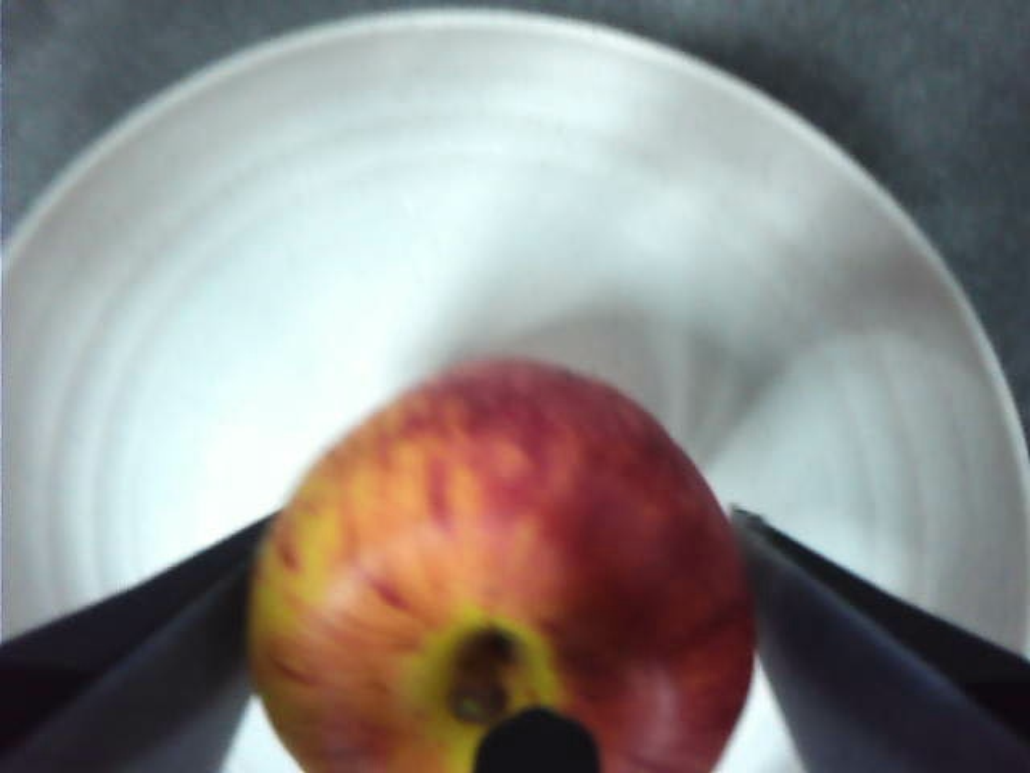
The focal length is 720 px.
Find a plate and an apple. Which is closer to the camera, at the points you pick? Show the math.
Plate: at (324, 242), depth ≈ 13.9 cm
Apple: at (501, 564), depth ≈ 8.5 cm
Depths: 8.5 < 13.9
Closer to the camera: apple
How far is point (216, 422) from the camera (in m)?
0.148
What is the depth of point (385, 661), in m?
0.087
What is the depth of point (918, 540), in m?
0.138
